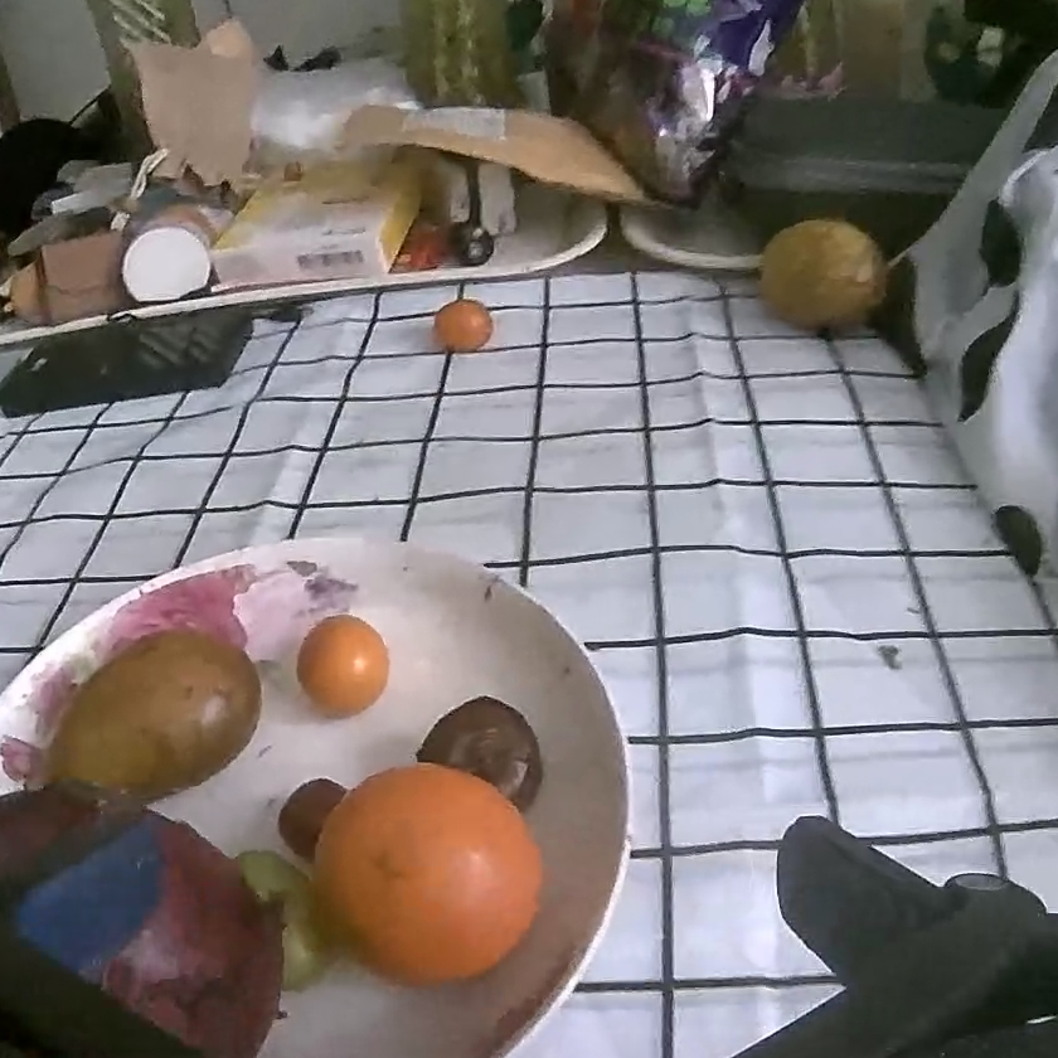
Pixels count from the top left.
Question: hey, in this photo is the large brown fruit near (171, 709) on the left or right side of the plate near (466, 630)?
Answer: Left.

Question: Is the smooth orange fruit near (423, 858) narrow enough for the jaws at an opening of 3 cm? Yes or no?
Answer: No.

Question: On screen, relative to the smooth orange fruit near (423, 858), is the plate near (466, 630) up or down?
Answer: Up.

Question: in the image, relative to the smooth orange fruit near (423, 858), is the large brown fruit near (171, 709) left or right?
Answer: Left.

